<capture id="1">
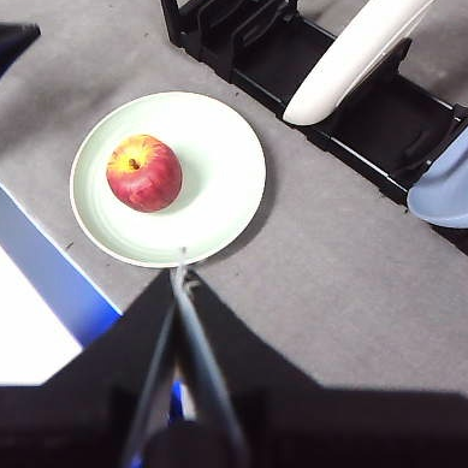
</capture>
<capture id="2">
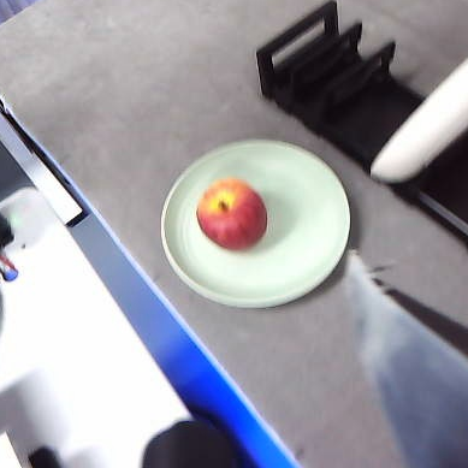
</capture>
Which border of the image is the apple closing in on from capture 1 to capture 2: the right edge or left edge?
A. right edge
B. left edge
A. right edge

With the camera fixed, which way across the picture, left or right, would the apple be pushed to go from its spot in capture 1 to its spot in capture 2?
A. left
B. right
B. right

